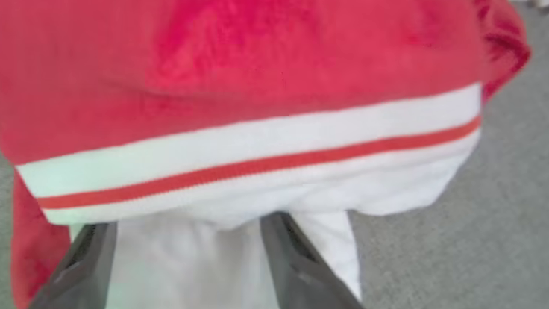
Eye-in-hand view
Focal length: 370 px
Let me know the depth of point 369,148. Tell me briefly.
Around 0.091 m.

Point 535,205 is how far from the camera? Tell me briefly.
Its depth is about 0.156 m.

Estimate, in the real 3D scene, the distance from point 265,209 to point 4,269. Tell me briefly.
Just about 0.092 m.

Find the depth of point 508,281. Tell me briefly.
It's about 0.152 m away.

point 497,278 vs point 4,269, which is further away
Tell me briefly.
Point 497,278 is deeper.

